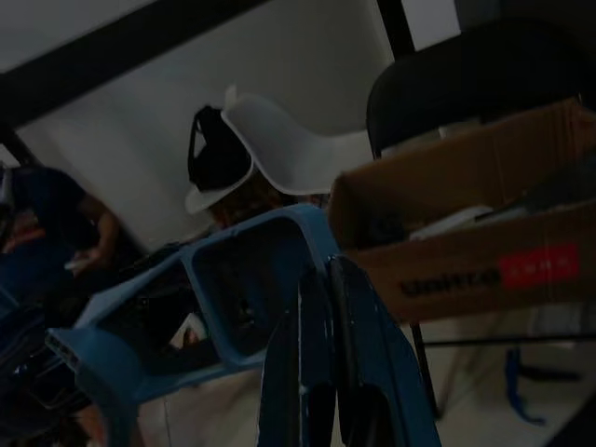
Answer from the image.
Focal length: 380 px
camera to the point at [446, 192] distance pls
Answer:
I'd say 82.3 cm.
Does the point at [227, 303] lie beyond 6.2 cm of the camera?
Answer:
yes
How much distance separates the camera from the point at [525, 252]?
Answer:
Depth: 51.4 cm.
